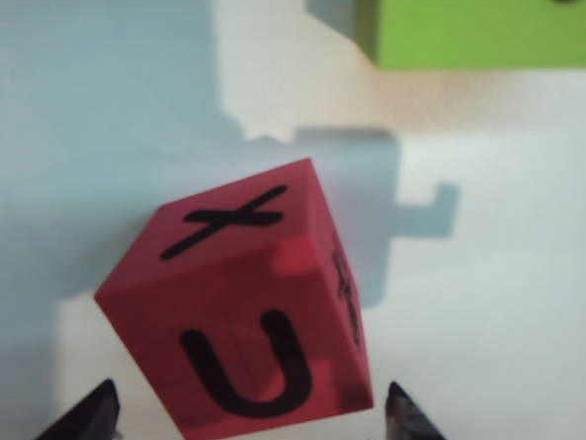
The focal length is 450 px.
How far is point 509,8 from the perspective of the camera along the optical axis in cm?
6.9

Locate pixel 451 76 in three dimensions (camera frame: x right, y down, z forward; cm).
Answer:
(4.3, -3.9, 12.2)

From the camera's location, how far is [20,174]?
0.460 ft

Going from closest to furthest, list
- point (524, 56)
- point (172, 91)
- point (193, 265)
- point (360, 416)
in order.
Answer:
point (524, 56) < point (193, 265) < point (172, 91) < point (360, 416)

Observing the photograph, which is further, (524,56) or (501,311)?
(501,311)

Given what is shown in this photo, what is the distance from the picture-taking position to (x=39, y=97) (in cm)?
12.9

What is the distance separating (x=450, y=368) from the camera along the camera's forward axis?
0.168 metres

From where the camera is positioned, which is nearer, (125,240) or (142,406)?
(125,240)

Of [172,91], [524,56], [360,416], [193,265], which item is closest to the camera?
[524,56]

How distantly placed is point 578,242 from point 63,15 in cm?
16.5

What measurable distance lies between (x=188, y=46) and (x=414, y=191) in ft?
0.254

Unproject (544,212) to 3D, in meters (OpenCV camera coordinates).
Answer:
(0.078, -0.002, 0.139)

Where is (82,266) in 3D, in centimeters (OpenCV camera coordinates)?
(-7.2, 1.6, 15.5)

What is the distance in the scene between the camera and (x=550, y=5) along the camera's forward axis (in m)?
0.069

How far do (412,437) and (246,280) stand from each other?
0.043 meters

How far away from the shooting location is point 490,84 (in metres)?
0.123

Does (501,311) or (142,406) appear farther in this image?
(142,406)

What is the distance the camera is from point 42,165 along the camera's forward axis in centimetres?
13.9

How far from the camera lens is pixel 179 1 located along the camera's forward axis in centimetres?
11.7

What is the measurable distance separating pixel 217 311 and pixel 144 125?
64 mm

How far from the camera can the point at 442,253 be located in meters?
0.147

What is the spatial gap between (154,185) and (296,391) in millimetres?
75
